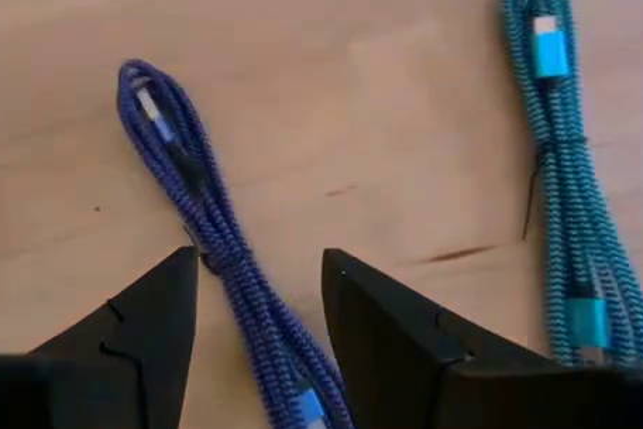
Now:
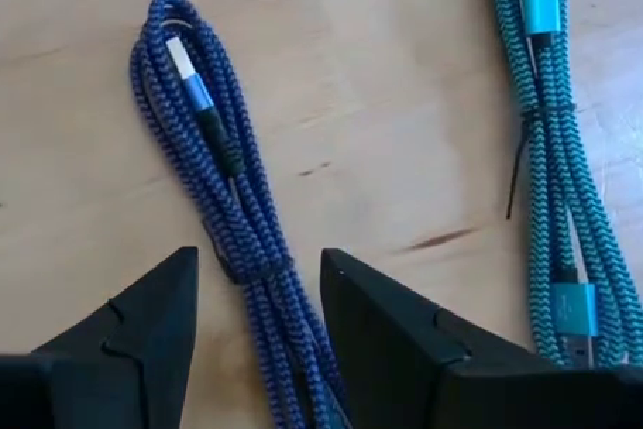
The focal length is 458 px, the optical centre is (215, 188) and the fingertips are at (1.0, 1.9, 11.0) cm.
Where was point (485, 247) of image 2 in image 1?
[504, 263]
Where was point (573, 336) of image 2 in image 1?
[586, 348]
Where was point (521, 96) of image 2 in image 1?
[534, 131]
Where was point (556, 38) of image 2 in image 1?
[565, 81]
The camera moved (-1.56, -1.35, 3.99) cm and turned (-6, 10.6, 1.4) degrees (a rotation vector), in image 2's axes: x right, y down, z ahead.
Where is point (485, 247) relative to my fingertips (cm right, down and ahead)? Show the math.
Same point in image 1: (504, 263)
Lens distortion: small
Corrected for the turn = (504, 263) rotated by (6, -10.6, -1.4) degrees = (396, 204)
Parallax in x = 396 - 485 = -89 px
Pixels from centre = 396 - 215 = 181 px
Depth = (focal length * move right - pixels from centre * move ahead) / parallax = (458 * (-1.56) - 181 * 3.99) / (-89) = (-714.48 - 722.19) / (-89) = -1436.67 / (-89) = 16.1 cm
Right of the camera = (x - centre x) * depth / focal length = (485 - 215) * 16.1 / 458 = 9.5 cm
Down from the camera = (y - centre y) * depth / focal length = (247 - 188) * 16.1 / 458 = 2.1 cm
Offset = (right, down, depth) - fingertips = (9.5, 2.1, 16.1) - (1.0, 1.9, 11.0) = (8.5, 0.2, 5.1) cm
If I closed now, would that point be between the fingertips? no
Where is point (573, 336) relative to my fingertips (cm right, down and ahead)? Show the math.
Same point in image 1: (586, 348)
Lens distortion: small
Corrected for the turn = (586, 348) rotated by (6, -10.6, -1.4) degrees = (458, 274)
Parallax in x = 458 - 573 = -115 px
Pixels from centre = 458 - 215 = 243 px
Depth = (focal length * move right - pixels from centre * move ahead) / parallax = (458 * (-1.56) - 243 * 3.99) / (-115) = (-714.48 - 969.57) / (-115) = -1684.05 / (-115) = 14.6 cm
Right of the camera ≈ 11.6 cm
Down from the camera ≈ 4.8 cm
Offset = (right, down, depth) - fingertips = (11.6, 4.8, 14.6) - (1.0, 1.9, 11.0) = (10.6, 2.9, 3.6) cm
If I closed now, would that point be between the fingertips? no
